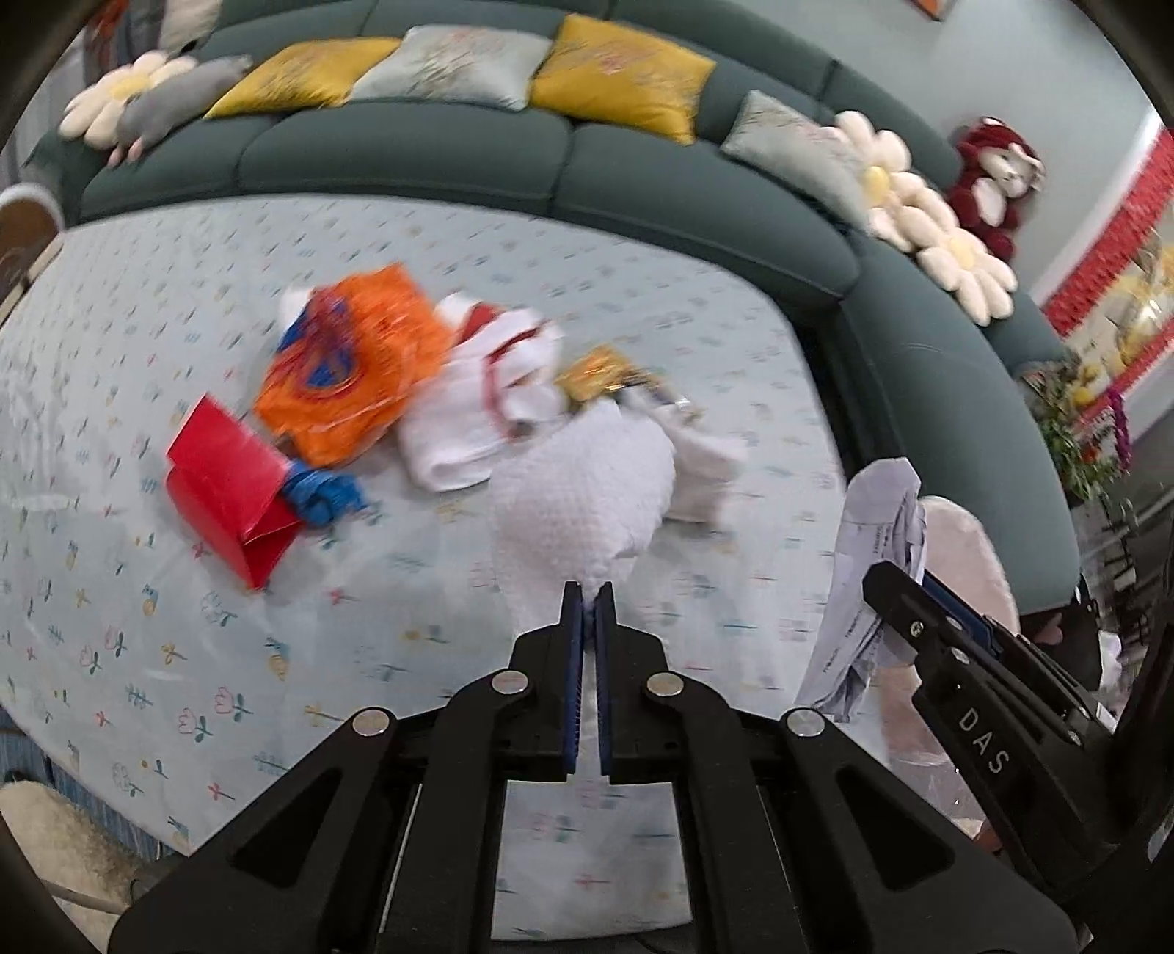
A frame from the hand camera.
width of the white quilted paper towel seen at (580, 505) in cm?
I'd say 5.3 cm.

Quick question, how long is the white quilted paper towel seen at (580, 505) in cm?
About 7.7 cm, I think.

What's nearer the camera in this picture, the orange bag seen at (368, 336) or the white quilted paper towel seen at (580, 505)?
The white quilted paper towel is closest.

